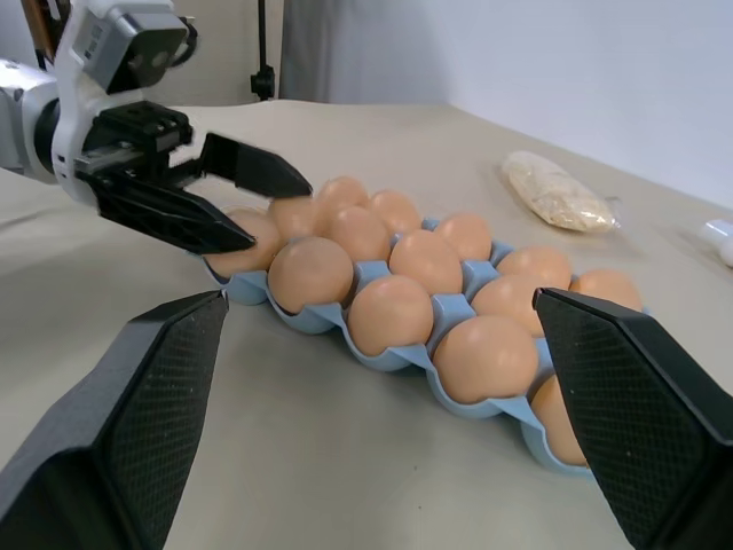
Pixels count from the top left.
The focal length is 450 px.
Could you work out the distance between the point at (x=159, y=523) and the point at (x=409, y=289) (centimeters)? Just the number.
17.0
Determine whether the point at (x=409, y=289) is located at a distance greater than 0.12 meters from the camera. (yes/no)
yes
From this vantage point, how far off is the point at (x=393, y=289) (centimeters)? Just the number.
22.4
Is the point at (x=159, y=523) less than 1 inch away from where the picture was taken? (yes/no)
no
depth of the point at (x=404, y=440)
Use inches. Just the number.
8.3
